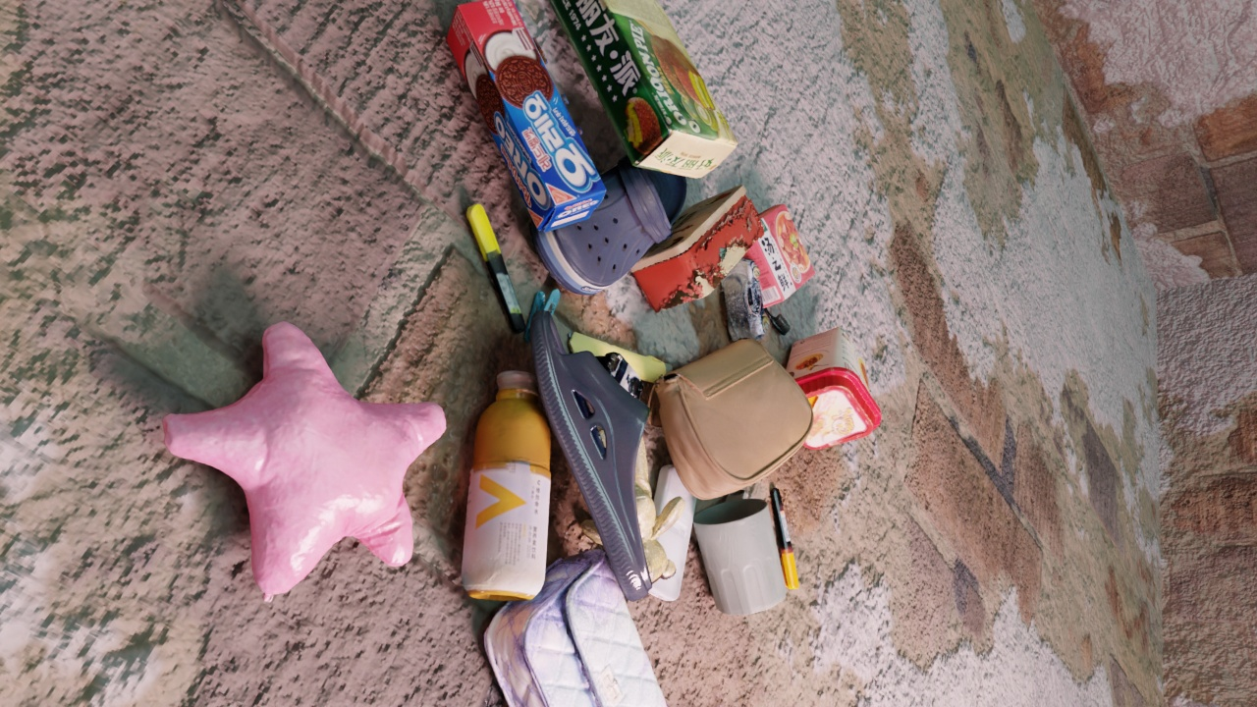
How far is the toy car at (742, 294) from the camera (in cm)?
109.0
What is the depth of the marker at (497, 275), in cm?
82.3
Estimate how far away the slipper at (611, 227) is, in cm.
92.1
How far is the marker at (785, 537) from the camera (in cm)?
110.6
